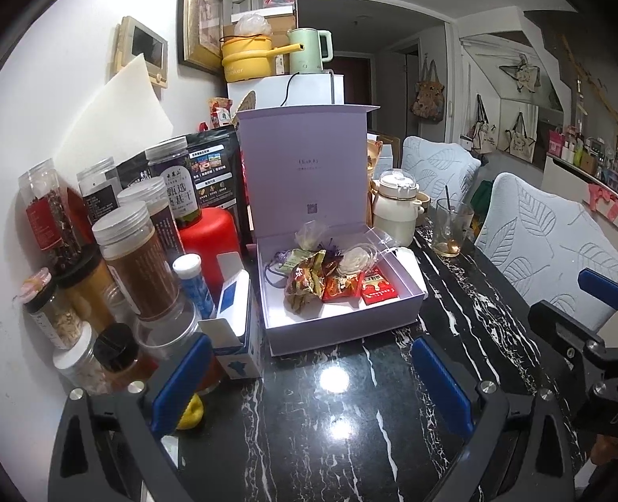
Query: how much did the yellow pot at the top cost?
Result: can't tell its price from the photo.
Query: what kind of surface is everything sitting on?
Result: a shiny black surface with white veins
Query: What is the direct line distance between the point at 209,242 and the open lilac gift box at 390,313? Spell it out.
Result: twenty-six centimetres
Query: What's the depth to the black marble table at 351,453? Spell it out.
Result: nineteen centimetres
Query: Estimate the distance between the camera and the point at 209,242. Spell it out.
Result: thirty centimetres
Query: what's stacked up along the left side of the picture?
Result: a bunch of jars with lids
